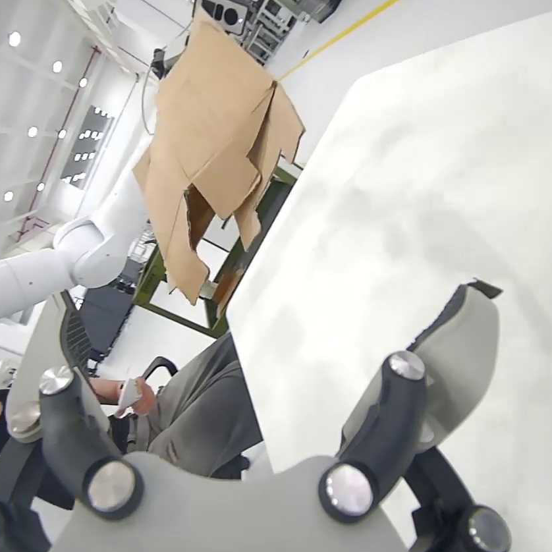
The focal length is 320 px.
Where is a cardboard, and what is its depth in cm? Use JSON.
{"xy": [226, 120], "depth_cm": 20.1}
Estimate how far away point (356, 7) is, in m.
2.473
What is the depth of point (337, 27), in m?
2.651
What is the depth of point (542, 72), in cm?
27.8
